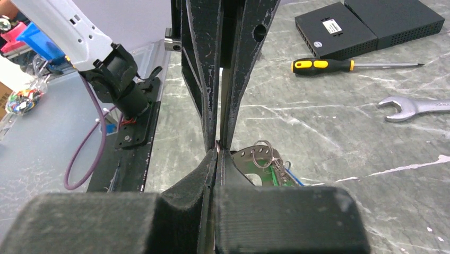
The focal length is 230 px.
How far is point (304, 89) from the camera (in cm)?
40.6
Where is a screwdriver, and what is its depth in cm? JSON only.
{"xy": [305, 66], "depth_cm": 40.5}
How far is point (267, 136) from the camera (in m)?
0.369
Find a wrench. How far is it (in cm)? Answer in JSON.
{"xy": [409, 107], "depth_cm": 31.5}
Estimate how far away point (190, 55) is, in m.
0.165
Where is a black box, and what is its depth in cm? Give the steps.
Location: (336, 35)
Edge pixels: (306, 42), (363, 23)
Span in pixels = sqrt((363 - 306)**2 + (42 - 23)**2) = 60 px
True span ~ 10.7 cm
Depth = focal length * true span / span in pixels = 230 * 10.7 / 60 = 41.0 cm
